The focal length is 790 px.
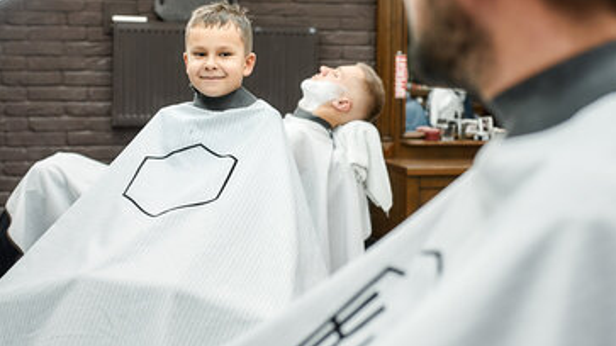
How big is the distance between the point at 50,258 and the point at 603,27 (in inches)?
73.0

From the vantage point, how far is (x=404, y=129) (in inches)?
198

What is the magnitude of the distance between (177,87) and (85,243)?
9.06 ft

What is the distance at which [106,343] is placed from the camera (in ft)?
6.45

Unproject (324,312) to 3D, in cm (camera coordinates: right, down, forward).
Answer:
(2, 16, 92)

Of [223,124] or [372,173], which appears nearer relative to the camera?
[223,124]

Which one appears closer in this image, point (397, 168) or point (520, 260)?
point (520, 260)

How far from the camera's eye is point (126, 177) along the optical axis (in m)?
2.46

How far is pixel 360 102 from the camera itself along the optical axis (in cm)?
358

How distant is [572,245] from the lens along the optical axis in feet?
1.76

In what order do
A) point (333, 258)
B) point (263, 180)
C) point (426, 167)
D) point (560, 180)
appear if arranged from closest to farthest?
point (560, 180) → point (263, 180) → point (333, 258) → point (426, 167)

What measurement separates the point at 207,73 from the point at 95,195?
0.57 metres

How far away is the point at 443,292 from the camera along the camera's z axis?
0.60 m

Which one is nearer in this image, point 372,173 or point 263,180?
point 263,180

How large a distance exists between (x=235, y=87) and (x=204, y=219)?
0.64 meters

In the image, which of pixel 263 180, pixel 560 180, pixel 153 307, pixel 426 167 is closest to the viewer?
pixel 560 180

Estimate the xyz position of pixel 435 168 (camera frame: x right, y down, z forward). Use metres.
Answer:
(0.71, -0.02, 4.40)

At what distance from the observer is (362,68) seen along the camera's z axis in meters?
3.68

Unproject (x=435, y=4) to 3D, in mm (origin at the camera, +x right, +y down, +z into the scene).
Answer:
(116, -154, 708)

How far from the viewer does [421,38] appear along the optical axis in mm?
732

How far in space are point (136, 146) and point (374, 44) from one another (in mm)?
2759

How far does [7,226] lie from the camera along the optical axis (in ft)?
9.78

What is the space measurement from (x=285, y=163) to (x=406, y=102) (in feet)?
8.91
